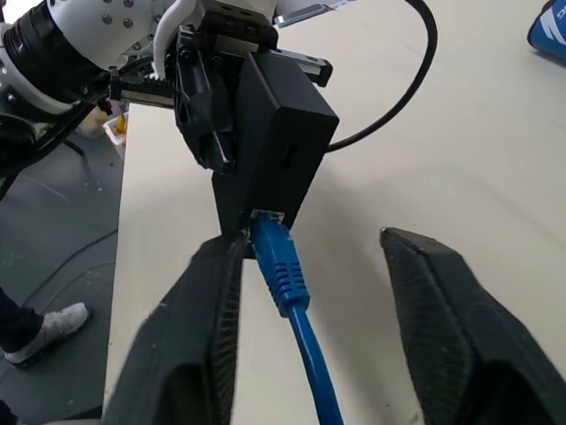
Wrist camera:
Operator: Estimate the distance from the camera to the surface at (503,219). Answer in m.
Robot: 0.268 m.
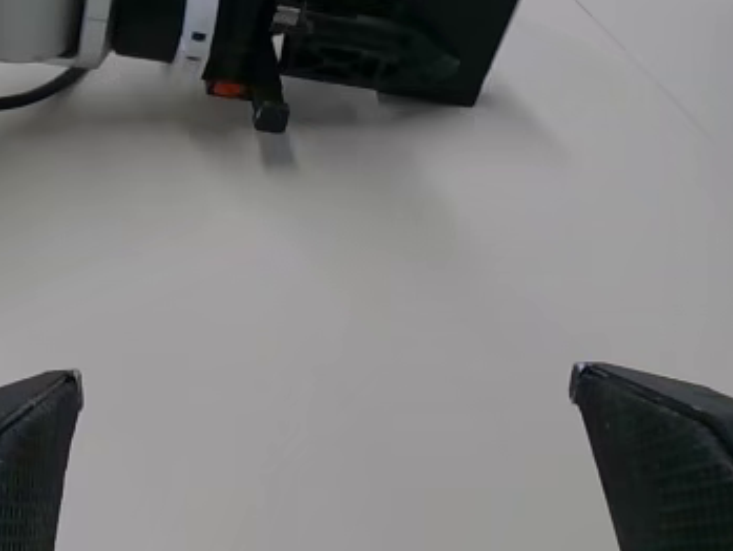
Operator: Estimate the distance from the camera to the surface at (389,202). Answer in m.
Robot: 0.312 m.
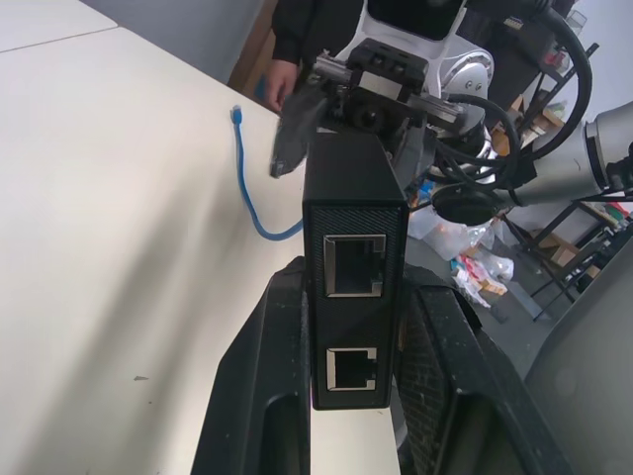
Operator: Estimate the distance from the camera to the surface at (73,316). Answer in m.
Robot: 0.203 m.
